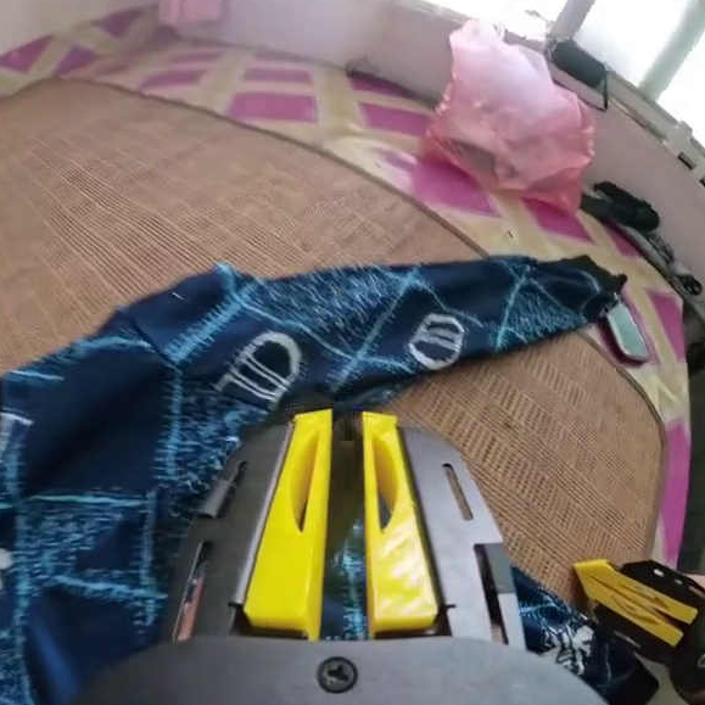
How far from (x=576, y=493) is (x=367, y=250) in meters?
0.372

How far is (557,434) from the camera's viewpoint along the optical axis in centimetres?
34.4

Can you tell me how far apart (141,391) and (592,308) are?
590 mm

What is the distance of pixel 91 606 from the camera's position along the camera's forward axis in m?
0.151

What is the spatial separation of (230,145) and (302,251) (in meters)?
0.321

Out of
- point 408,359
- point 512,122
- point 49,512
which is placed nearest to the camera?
point 49,512

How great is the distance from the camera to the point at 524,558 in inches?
10.09

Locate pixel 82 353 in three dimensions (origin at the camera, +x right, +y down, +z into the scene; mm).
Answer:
(-207, -8, 219)

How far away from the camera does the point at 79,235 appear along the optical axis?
35.9cm

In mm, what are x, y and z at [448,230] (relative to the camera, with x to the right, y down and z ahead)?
(141, -183, 494)

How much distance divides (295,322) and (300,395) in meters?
0.068

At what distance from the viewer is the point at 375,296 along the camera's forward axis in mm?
343

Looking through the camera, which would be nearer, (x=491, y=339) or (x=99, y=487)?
(x=99, y=487)

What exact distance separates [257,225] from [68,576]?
1.346 ft

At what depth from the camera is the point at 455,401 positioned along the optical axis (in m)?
0.331

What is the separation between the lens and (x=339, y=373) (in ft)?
0.933

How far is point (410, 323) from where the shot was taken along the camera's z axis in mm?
342

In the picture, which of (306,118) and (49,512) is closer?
(49,512)

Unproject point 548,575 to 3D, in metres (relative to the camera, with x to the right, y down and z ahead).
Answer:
(0.191, 0.203, 0.251)

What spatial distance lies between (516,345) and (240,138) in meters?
0.575

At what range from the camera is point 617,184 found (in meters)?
0.854

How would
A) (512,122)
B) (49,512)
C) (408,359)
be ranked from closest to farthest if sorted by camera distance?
(49,512) → (408,359) → (512,122)
